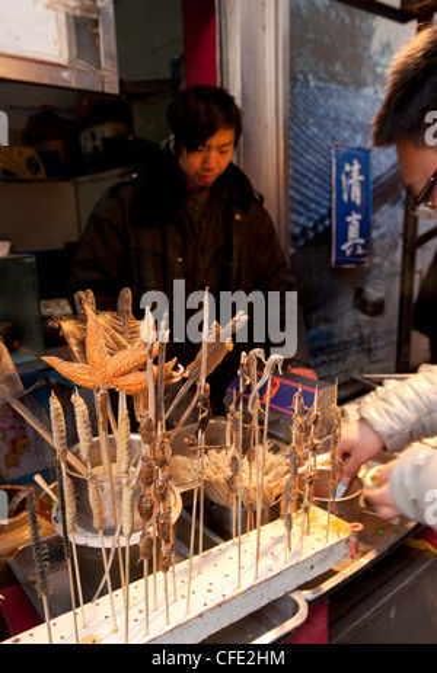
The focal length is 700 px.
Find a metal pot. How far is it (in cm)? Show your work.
Location: (108, 491)
Edge pixels: (69, 475), (179, 513)
Size in pixels = sqrt((179 - 69)^2 + (513 - 475)^2) = 116 px
Real size: about 12.7 cm
Distance from the camera = focal length * real size / size in pixels = 700 * 12.7 / 116 = 76.6 cm
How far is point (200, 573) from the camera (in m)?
0.770
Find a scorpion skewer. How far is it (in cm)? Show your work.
Location: (198, 440)
Edge pixels: (187, 612), (207, 289)
Size in pixels = sqrt((207 - 187)^2 + (612 - 289)^2) = 324 px
Real size: about 32.6 cm
Distance from the camera = focal length * real size / size in pixels = 700 * 32.6 / 324 = 70.4 cm
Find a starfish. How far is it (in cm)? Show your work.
Location: (109, 364)
Edge pixels: (44, 357), (179, 378)
Size in pixels = sqrt((179 - 44)^2 + (378 - 357)^2) = 137 px
Real size: about 13.7 cm
Distance from the camera = focal length * real size / size in pixels = 700 * 13.7 / 137 = 70.0 cm
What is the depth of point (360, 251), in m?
2.274
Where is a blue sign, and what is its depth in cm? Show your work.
Location: (350, 206)
Edge pixels: (350, 265), (351, 147)
Size in pixels = sqrt((351 - 350)^2 + (265 - 147)^2) = 118 px
Real size: about 36.4 cm
Distance from the camera = focal length * real size / size in pixels = 700 * 36.4 / 118 = 215.9 cm
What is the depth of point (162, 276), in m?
1.323
